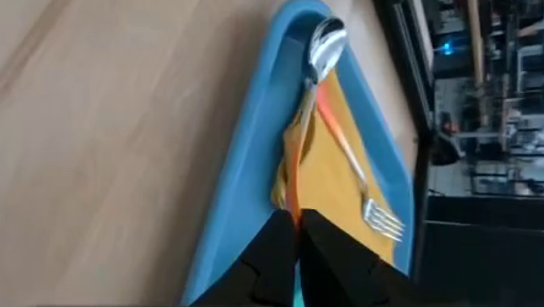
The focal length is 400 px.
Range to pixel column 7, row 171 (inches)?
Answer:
I'd estimate 4.6 in.
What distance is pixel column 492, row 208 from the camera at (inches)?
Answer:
106.0 in from the camera.
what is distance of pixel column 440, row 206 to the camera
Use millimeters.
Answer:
Close to 2869 mm.
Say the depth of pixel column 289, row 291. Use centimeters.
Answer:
It's 6.3 cm away.
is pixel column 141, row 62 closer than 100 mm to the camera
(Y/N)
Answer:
N
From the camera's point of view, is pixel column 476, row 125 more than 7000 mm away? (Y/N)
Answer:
N
